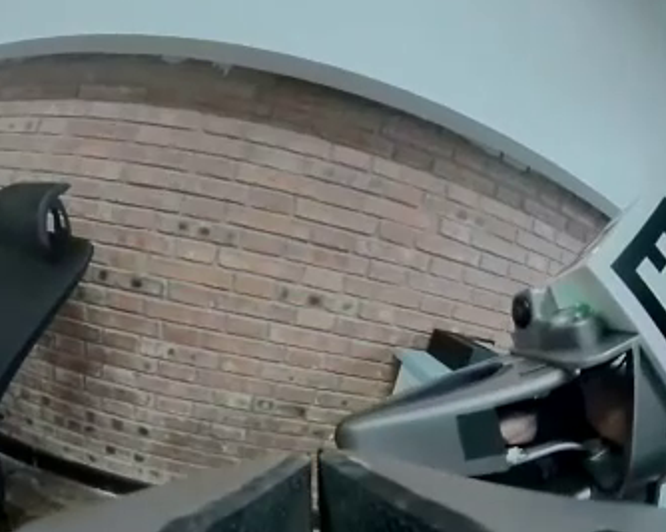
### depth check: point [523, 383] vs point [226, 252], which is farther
Point [226, 252].

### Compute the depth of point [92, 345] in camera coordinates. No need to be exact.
29 inches.

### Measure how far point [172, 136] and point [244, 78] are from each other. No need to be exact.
10 inches.

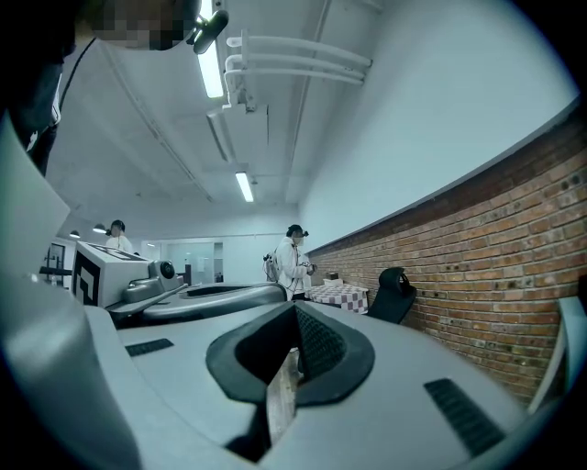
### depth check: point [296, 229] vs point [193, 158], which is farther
Point [193, 158].

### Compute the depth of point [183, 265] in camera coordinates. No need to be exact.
141 inches.

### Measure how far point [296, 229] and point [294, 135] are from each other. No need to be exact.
63 inches.

